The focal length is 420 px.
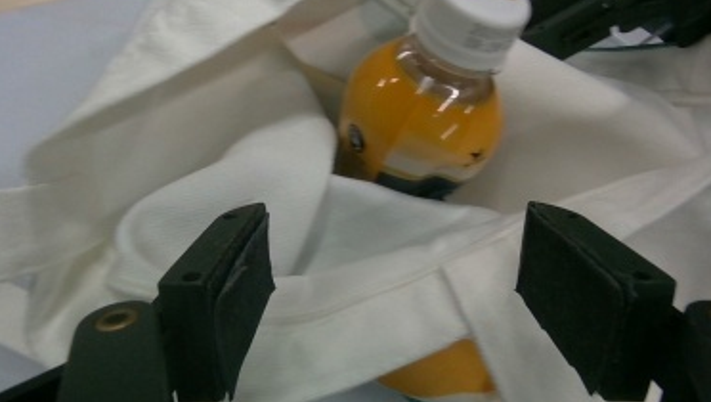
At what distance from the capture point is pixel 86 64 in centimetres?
28.0

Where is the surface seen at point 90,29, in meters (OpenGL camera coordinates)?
(-0.190, 0.123, -0.297)

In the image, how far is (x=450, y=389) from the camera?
0.584ft

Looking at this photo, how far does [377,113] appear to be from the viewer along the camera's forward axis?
0.456 ft

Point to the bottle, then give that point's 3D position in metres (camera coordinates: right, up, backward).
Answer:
[429,119], at (0.023, 0.026, -0.132)

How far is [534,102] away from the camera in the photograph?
7.92 inches

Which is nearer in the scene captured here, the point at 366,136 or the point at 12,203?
the point at 12,203

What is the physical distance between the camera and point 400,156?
0.140m

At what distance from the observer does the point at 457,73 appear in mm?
126

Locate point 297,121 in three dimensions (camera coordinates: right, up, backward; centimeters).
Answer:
(-2.3, 3.1, -16.4)

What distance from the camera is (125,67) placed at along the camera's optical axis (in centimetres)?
11.7

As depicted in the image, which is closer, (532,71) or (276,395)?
(276,395)

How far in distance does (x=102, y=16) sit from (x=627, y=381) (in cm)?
37.2

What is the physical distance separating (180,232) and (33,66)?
24.0 cm

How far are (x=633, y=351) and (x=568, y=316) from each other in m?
0.013

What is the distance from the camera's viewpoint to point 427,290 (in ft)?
0.423

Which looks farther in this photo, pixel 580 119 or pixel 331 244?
pixel 580 119
